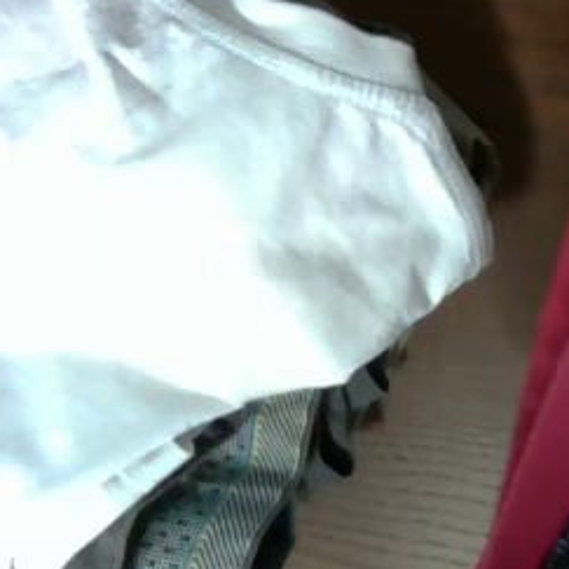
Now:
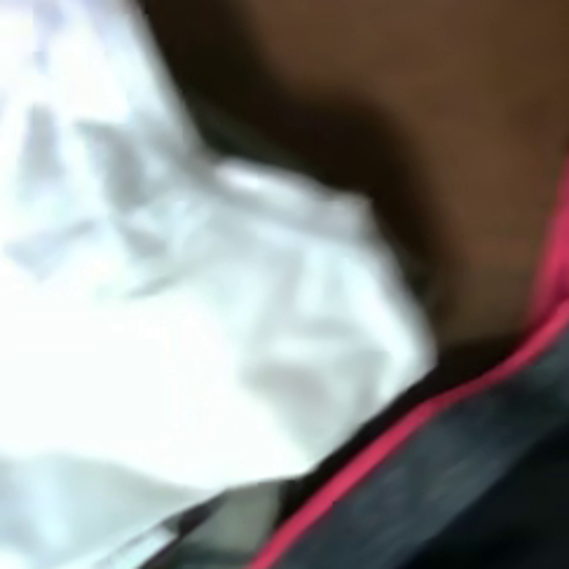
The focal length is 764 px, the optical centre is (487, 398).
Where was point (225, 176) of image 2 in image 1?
[238, 9]
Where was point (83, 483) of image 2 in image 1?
[87, 388]
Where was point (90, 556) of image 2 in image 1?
[99, 472]
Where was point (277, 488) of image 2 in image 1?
[311, 399]
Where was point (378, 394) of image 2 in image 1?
[427, 290]
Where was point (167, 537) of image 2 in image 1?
[184, 453]
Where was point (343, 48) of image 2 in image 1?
out of view
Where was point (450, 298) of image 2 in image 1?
[517, 179]
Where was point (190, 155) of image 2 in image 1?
out of view
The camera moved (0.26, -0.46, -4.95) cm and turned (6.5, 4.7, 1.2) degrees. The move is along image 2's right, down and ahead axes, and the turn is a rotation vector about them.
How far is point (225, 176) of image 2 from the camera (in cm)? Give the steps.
Same point in image 1: (238, 9)
Lens distortion: small
With the camera's turn undone = (238, 9) rotated by (-6.5, -4.7, -1.2) degrees = (174, 109)
Parallax in y = 109 − 176 = -67 px
Pixels from centre = 109 − 398 = -289 px
Depth = (focal length × move down − pixels from centre × move ahead) / parallax = (764 × (-0.46) − (-289) × (-4.95)) / (-67) = (-351.44 − 1430.55) / (-67) = -1781.99 / (-67) = 26.6 cm
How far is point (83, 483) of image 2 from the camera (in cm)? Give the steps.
Same point in image 1: (87, 388)
Lens distortion: small
With the camera's turn undone = (87, 388) rotated by (-6.5, -4.7, -1.2) degrees = (2, 486)
Parallax in x = 2 − 83 = -81 px
Pixels from centre = 2 − 487 = -485 px
Depth = (focal length × move right − pixels from centre × move ahead) / parallax = (764 × 0.26 − (-485) × (-4.95)) / (-81) = (198.64 − 2400.75) / (-81) = -2202.11 / (-81) = 27.2 cm
